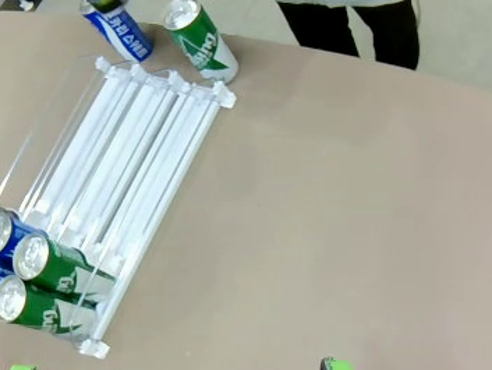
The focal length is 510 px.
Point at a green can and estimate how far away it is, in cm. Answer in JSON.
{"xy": [188, 25], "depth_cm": 56.7}
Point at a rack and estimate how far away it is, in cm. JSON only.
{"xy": [102, 190], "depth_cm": 69.7}
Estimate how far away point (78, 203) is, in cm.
71.0
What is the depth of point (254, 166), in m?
0.612
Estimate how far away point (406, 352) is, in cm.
46.6
